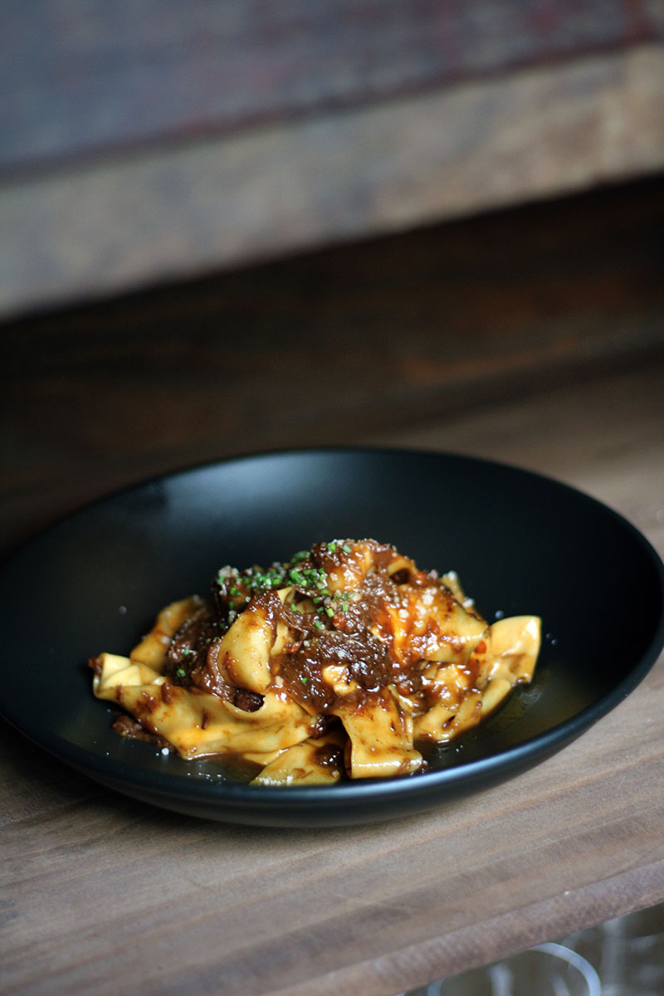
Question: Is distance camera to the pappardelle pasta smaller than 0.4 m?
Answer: no

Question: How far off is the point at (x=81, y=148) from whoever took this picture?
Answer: about 0.631 m

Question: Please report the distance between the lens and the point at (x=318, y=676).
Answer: about 0.586 m

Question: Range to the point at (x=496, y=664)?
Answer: about 0.630 m

